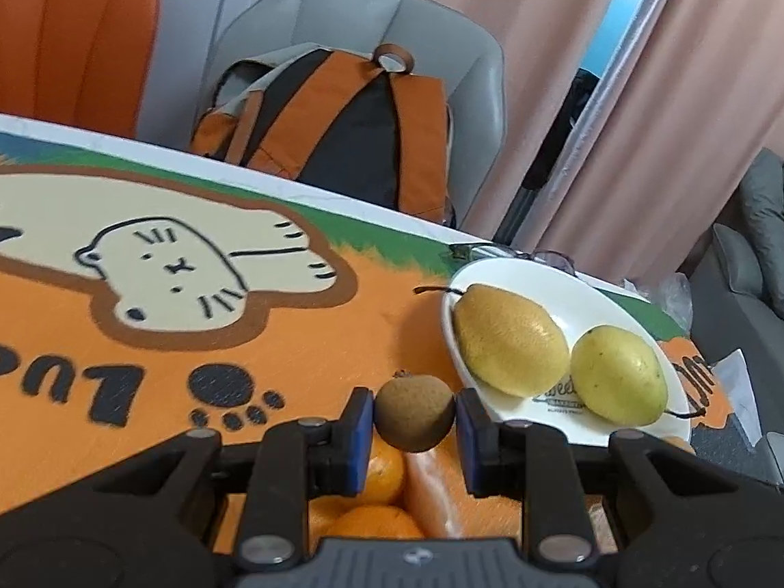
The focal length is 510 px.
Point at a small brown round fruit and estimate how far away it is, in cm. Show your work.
Position in the image: (415, 408)
Endpoints: (414, 375), (414, 452)
Apparent size = 452 - 375 = 77 px
True size: about 2.3 cm
Distance from the camera = focal length * true size / apparent size = 510 * 2.3 / 77 = 15.2 cm
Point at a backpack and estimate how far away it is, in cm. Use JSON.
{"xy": [335, 121], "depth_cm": 65.5}
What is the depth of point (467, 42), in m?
0.749
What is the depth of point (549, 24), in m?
1.354
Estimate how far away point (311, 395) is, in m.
0.282
